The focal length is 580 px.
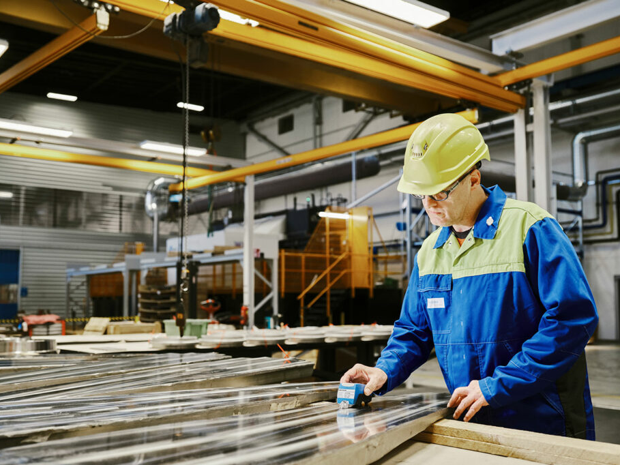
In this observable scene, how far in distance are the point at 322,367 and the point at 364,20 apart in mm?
4277

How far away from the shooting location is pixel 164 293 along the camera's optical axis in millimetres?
14499

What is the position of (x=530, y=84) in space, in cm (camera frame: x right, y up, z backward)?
(281, 189, -742)

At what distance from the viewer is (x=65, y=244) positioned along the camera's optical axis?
21.7 meters

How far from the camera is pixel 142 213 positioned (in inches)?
931

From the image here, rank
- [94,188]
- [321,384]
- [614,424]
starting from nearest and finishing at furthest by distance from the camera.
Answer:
[321,384]
[614,424]
[94,188]

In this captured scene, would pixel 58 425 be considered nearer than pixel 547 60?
Yes

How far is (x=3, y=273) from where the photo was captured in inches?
796

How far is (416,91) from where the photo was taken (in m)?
9.03

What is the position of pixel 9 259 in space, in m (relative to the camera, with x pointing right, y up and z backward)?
(-10.70, -0.96, -20.50)

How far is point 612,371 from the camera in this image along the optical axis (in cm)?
1071

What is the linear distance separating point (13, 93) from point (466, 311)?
74.0 ft

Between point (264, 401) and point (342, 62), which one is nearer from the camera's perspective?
point (264, 401)

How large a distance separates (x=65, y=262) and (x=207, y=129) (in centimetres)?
1331

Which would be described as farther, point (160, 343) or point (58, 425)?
point (160, 343)

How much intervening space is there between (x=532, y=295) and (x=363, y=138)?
7.88 metres

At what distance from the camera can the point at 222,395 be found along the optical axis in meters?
1.92

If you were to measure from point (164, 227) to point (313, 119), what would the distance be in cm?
790

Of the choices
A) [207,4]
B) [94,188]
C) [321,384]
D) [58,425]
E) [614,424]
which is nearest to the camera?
[58,425]

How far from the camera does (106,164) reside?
37.7 ft

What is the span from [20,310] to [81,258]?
3.14 metres

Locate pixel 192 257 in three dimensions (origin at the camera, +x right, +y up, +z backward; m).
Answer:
(-2.73, -0.58, -13.47)

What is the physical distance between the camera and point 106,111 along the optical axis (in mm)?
22524
